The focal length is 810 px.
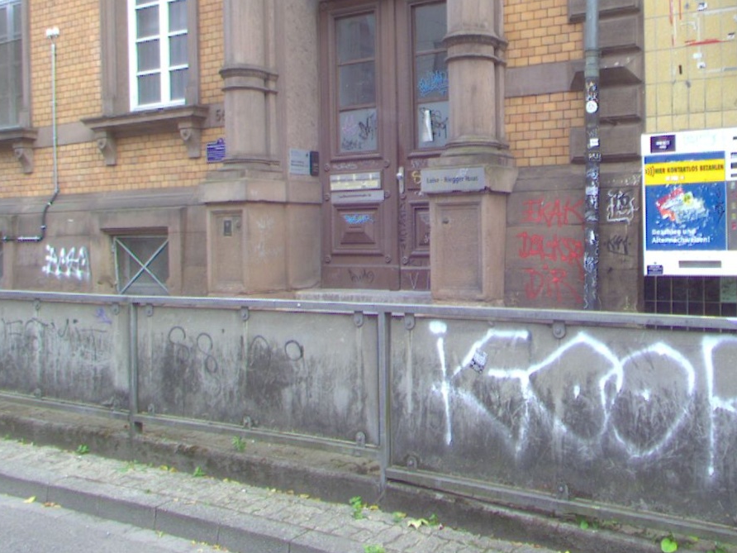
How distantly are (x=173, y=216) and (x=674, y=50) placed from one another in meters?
5.49

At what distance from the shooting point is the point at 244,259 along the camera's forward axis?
8.19 metres

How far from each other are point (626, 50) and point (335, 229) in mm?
3710

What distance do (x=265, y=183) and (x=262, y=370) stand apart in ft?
12.0

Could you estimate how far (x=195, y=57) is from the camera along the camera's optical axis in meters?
9.18

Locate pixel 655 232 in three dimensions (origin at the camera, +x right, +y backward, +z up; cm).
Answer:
(213, -580, 31)

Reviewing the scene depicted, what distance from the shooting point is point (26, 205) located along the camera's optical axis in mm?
10863

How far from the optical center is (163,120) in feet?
30.8

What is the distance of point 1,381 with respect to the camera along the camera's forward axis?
6472 millimetres

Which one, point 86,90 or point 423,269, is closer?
point 423,269

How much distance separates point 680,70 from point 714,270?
161cm

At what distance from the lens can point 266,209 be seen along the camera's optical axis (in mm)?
8289

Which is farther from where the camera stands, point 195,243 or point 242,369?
point 195,243

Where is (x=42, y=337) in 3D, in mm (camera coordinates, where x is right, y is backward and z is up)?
(-2304, -6139, -410)

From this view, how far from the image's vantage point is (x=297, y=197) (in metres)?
8.53

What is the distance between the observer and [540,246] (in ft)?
21.8

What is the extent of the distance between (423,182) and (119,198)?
12.7ft

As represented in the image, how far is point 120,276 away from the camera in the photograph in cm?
991

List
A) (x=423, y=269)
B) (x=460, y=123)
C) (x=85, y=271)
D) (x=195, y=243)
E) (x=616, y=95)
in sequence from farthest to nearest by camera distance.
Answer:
(x=85, y=271)
(x=195, y=243)
(x=423, y=269)
(x=460, y=123)
(x=616, y=95)

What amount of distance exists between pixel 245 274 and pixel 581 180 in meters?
3.48

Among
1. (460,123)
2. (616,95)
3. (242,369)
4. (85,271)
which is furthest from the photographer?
(85,271)

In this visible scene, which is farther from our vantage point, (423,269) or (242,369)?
(423,269)

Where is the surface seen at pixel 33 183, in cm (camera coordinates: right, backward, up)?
(-425, -1096, 117)
